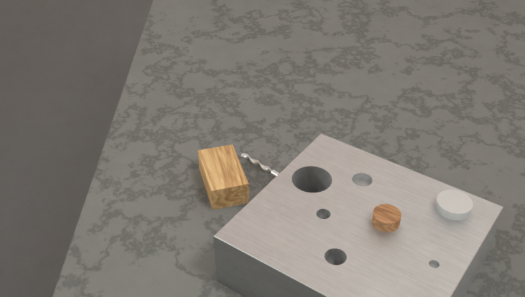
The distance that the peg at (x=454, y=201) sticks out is 0.8 centimetres.
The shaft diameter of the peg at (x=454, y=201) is 3.0 centimetres.
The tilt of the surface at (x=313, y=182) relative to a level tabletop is 90 degrees.
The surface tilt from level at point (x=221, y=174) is 0 degrees.
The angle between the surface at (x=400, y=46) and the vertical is 90 degrees.
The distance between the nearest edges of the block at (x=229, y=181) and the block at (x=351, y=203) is 3.6 centimetres.
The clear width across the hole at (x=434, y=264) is 0.8 centimetres.
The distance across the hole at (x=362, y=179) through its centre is 1.9 centimetres.
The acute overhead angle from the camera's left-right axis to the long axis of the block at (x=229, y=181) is 74 degrees.
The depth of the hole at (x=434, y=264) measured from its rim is 0.4 centimetres.
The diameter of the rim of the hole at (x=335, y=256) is 1.8 centimetres.
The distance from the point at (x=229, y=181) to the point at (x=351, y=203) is 13.2 centimetres.
